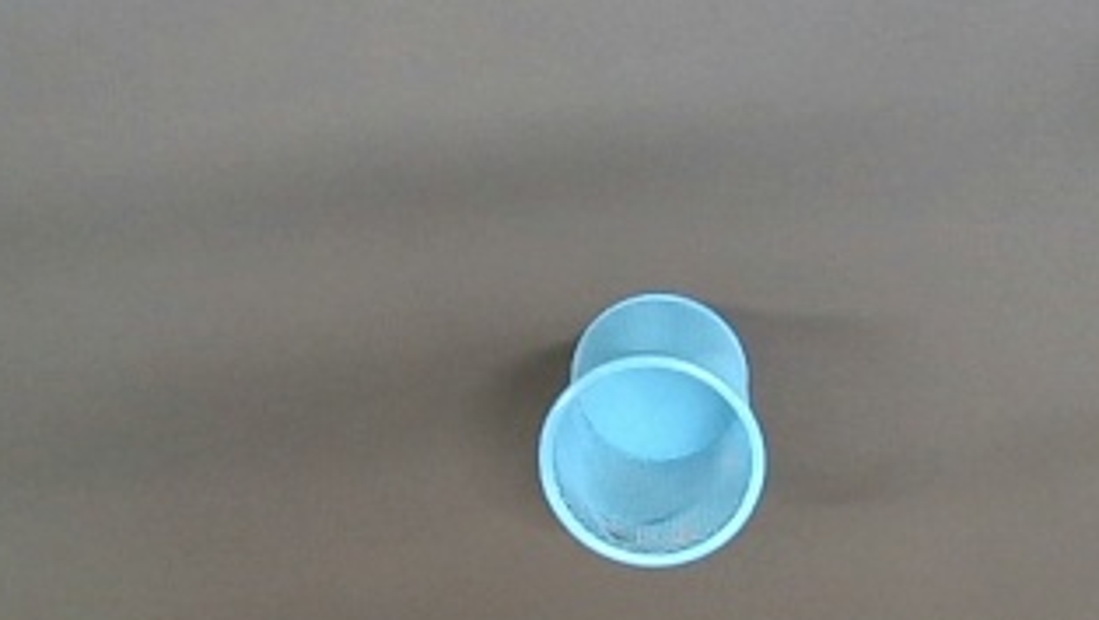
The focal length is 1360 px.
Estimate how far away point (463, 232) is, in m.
0.628
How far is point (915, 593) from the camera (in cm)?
64.7
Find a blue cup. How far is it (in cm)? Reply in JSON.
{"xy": [652, 446], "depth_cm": 62.6}
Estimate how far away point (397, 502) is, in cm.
65.3
